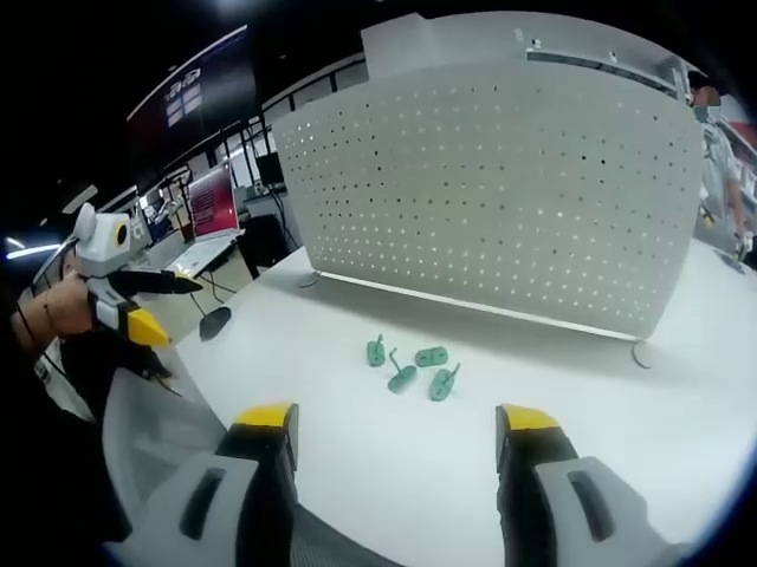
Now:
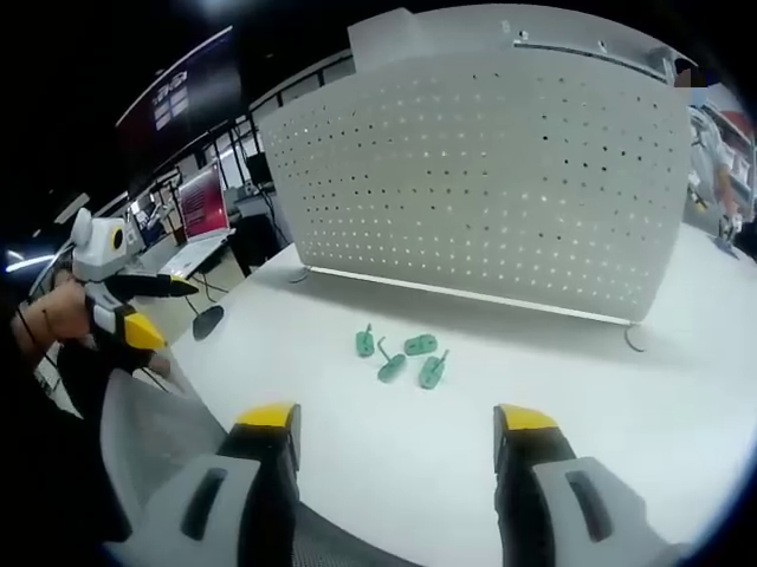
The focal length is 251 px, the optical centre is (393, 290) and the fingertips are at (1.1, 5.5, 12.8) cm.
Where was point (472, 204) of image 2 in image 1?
[487, 218]
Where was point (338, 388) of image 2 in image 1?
[347, 396]
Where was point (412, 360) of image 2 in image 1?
[422, 372]
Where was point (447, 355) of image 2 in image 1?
[459, 368]
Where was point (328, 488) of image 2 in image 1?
[332, 490]
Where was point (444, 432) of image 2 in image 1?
[452, 444]
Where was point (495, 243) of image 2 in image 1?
[508, 258]
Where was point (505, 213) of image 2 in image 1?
[520, 227]
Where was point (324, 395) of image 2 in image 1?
[331, 400]
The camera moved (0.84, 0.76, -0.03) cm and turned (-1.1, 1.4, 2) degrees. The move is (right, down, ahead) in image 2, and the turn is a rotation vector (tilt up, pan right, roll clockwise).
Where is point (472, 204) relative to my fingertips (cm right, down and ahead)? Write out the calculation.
Same point in image 1: (487, 218)
Lens distortion: small
Without the rotation = (487, 218) rotated by (1.1, -1.4, -2) degrees = (478, 210)
Disparity in x = 478 - 472 = 6 px, too small to triangulate
Depth by eye: about 31.1 cm
Right of the camera: about 10.5 cm
Down from the camera: about -11.5 cm
From the fingertips = (right, down, depth) - fingertips = (10.5, -11.5, 31.1) - (1.1, 5.5, 12.8) = (9.4, -17.0, 18.3) cm
Is that point where the fingertips would close? no
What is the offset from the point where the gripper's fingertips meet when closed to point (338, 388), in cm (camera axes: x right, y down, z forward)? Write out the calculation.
Same point in image 1: (347, 396)
Lens distortion: small
Without the rotation = (347, 396) rotated by (1.1, -1.4, -2) degrees = (345, 392)
Disparity in x = 345 - 338 = 7 px, too small to triangulate
Depth by eye: about 30.6 cm
Right of the camera: about -7.2 cm
Down from the camera: about 12.8 cm
From the fingertips = (right, down, depth) - fingertips = (-7.2, 12.8, 30.6) - (1.1, 5.5, 12.8) = (-8.3, 7.3, 17.8) cm
Is that point where the fingertips would close? no
